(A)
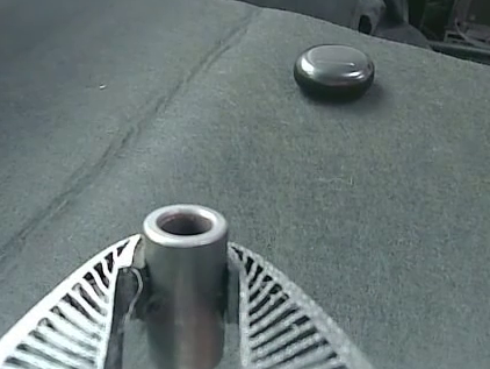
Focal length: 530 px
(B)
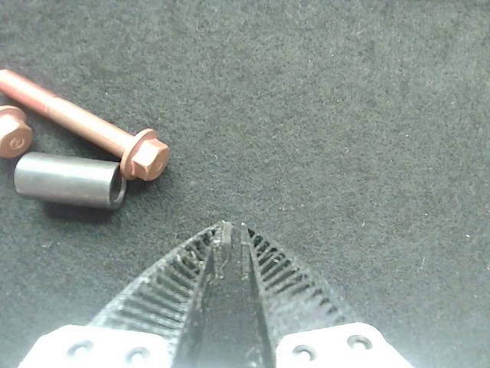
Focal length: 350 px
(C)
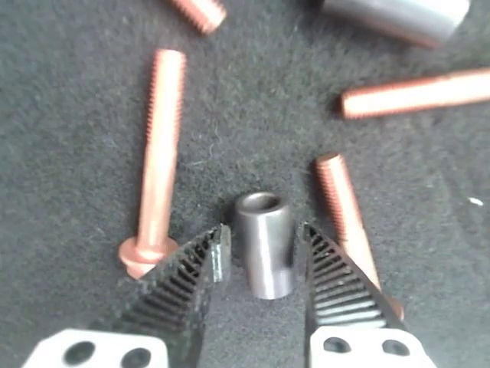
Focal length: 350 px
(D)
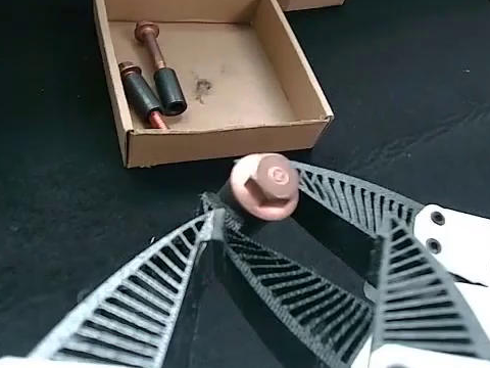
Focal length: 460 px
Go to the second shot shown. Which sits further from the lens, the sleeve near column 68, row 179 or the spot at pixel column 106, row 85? spot at pixel column 106, row 85
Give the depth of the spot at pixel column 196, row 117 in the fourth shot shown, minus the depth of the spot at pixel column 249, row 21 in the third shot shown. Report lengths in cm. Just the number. 25.1
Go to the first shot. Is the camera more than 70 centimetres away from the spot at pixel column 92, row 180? No
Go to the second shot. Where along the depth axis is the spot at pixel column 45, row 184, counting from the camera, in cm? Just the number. 13.8
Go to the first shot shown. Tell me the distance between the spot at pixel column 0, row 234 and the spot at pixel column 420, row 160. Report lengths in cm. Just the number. 25.9
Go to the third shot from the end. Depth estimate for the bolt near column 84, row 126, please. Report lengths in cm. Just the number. 14.6
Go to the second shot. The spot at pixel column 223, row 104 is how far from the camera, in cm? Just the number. 16.1
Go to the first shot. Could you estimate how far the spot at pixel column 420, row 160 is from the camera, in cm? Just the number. 34.1
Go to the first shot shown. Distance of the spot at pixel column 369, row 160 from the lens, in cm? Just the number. 34.2
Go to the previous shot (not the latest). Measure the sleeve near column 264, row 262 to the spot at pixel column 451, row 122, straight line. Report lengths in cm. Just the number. 8.6
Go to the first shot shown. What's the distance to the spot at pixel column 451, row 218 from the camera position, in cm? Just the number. 30.8
